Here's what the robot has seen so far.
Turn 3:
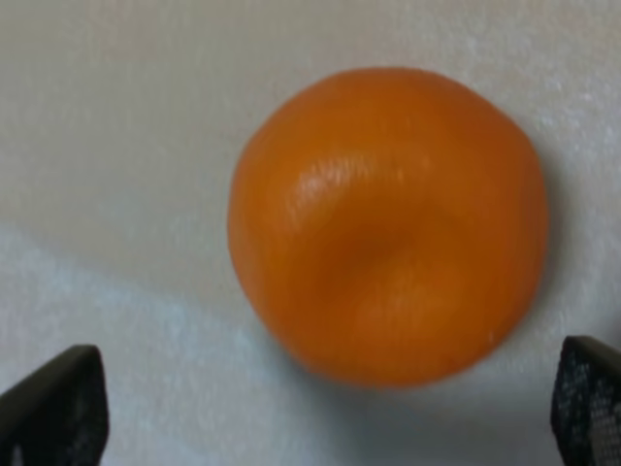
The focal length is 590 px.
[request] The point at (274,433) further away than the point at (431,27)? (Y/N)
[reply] Y.
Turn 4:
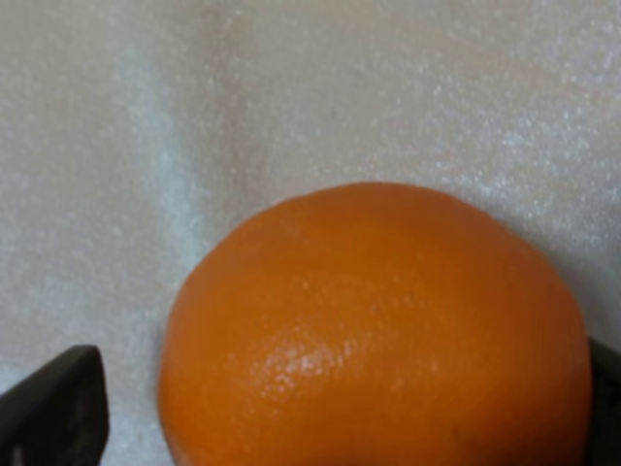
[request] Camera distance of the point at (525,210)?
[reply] Approximately 13.7 cm.
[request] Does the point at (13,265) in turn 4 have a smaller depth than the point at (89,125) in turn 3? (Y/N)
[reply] Y.
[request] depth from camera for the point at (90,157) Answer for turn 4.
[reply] Approximately 13.4 cm.
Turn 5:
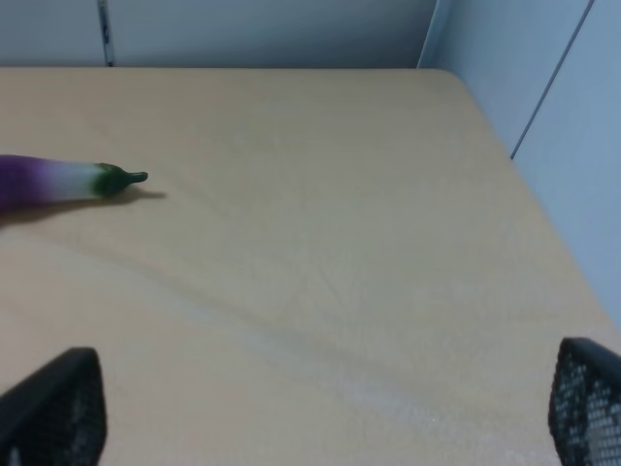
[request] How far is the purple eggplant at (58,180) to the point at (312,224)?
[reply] Approximately 21.3 cm.
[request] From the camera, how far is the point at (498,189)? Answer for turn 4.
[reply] Approximately 13.5 cm.
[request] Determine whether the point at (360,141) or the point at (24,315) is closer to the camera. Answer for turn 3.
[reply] The point at (360,141).
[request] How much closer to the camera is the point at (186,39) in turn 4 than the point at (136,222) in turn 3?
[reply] 5.9 cm.
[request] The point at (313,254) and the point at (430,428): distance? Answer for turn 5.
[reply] Approximately 17.0 cm.
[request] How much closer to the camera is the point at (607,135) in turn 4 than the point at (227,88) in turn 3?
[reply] 4.1 cm.
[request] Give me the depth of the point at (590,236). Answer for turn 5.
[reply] Approximately 50.9 cm.
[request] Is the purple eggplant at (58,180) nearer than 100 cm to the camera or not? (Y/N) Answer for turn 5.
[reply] Y.
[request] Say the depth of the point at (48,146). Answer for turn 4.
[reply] Approximately 13.3 cm.
